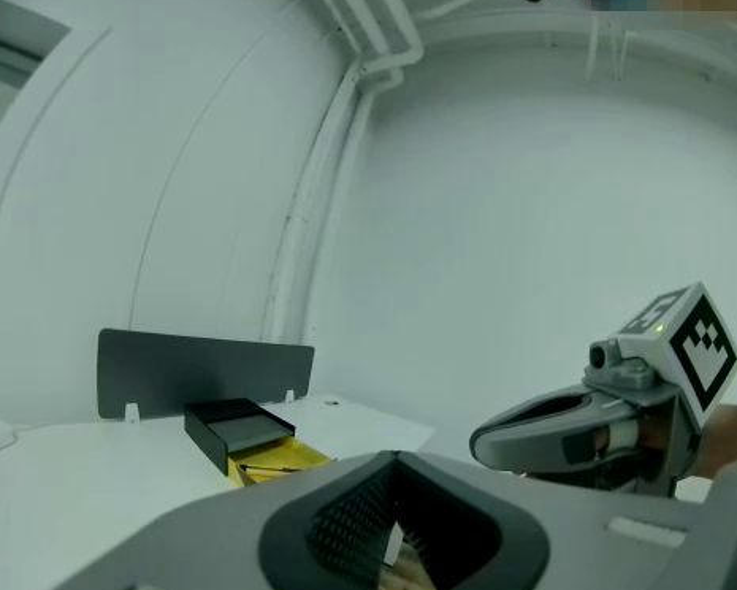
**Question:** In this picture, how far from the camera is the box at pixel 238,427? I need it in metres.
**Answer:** Around 0.516 metres.

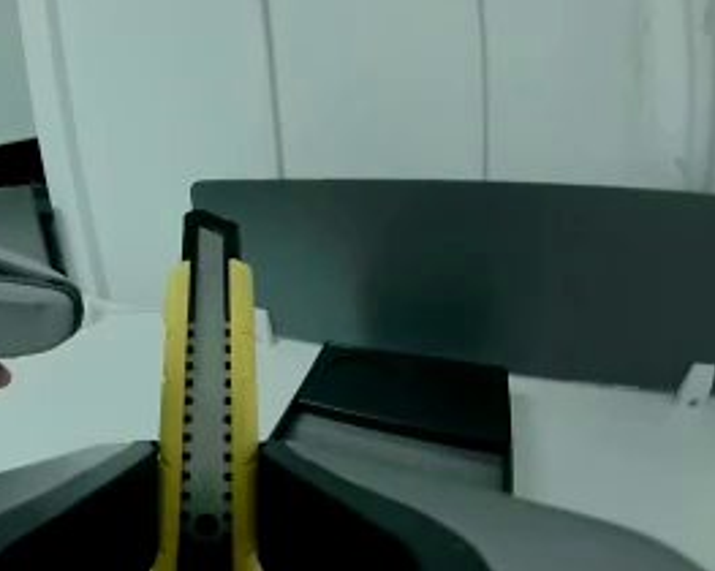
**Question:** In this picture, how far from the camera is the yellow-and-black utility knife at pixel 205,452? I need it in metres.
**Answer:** Around 0.110 metres.

